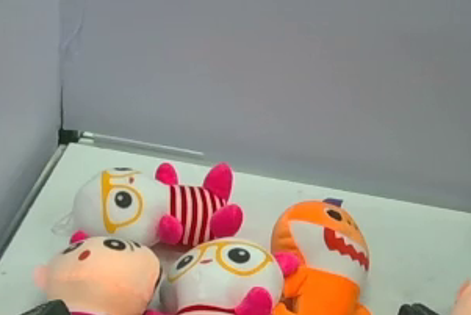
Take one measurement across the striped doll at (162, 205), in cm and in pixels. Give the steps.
Physical size ≈ 18.1 cm
Opposite edges: (74, 205), (237, 205)
Apparent size = 237 − 74 = 163 px
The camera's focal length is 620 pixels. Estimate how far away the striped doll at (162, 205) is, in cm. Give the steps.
Distance from the camera = focal length × physical size / apparent size = 620 × 18.1 / 163 = 68.8 cm
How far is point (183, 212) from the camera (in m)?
0.701
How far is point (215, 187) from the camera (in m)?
0.745
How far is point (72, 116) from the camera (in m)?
0.917
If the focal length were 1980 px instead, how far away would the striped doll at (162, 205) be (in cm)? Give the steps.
Distance from the camera = focal length × physical size / apparent size = 1980 × 18.1 / 163 = 219.9 cm
